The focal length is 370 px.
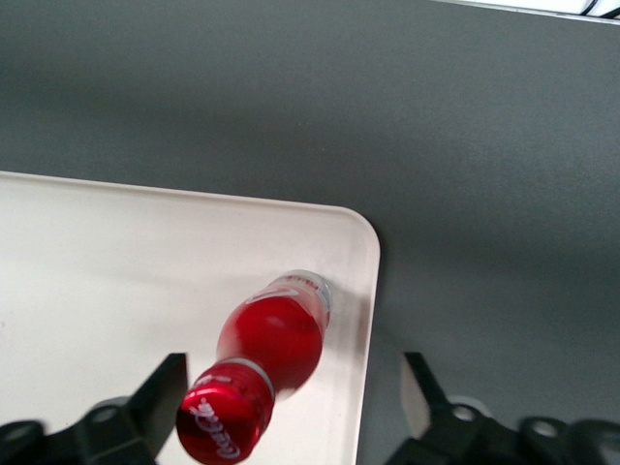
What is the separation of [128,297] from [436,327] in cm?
24.2

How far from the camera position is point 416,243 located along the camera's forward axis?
11.18 inches

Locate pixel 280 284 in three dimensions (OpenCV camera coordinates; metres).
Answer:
(-0.021, 0.032, 0.232)

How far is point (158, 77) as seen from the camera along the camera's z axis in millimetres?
297

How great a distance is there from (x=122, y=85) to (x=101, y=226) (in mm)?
115

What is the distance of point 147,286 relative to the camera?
29.5 cm

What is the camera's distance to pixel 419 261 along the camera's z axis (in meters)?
0.28

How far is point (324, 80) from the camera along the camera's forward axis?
0.29m

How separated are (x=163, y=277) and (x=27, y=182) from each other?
0.452 ft

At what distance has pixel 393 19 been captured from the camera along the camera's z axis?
11.24 inches

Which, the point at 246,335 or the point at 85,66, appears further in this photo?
the point at 85,66

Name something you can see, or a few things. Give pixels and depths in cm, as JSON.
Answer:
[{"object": "tray", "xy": [117, 291], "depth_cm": 29.7}, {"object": "coke bottle", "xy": [270, 343], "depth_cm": 16.3}]

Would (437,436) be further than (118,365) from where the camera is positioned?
No

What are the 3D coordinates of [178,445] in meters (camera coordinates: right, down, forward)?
(-0.108, 0.170, 0.296)

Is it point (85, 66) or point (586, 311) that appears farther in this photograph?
point (85, 66)

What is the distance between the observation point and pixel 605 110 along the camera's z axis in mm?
275

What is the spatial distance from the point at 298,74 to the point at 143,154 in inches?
5.46

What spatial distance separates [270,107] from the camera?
0.29 m
